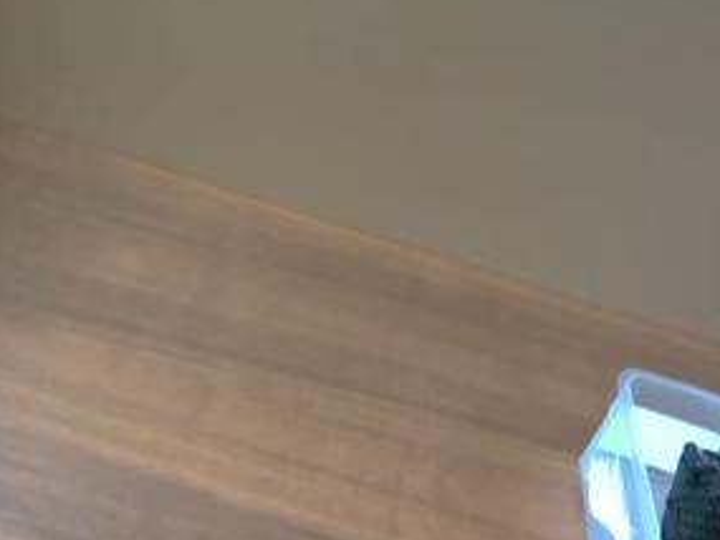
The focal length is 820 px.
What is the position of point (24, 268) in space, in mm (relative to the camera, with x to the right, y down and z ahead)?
(-301, -1, 710)

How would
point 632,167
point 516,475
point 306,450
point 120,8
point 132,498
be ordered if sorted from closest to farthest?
point 132,498 < point 306,450 < point 516,475 < point 120,8 < point 632,167

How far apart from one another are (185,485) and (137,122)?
16.17 inches

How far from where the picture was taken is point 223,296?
764 millimetres

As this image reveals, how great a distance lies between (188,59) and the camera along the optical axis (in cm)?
78.6

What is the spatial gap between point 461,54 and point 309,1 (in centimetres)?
14.8

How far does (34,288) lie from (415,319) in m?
0.361

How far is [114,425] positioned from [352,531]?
193mm

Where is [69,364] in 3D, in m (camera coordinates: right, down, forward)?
(-0.234, 0.076, 0.647)

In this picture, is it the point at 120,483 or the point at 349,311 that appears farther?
the point at 349,311

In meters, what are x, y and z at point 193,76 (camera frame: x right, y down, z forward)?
(-0.168, -0.194, 0.799)

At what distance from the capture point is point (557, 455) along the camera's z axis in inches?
29.10

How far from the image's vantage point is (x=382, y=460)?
2.218 ft

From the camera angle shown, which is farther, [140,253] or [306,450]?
[140,253]

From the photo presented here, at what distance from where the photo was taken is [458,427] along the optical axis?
0.729 metres

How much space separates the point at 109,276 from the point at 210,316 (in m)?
0.101

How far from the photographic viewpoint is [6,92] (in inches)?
32.88

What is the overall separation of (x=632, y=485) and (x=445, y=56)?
1.313 feet

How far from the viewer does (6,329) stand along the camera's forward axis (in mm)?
655

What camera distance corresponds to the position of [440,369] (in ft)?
2.555

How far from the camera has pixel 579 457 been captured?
74.5 cm

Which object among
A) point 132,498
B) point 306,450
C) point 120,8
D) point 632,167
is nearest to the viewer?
point 132,498

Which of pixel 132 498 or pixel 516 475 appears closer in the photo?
pixel 132 498
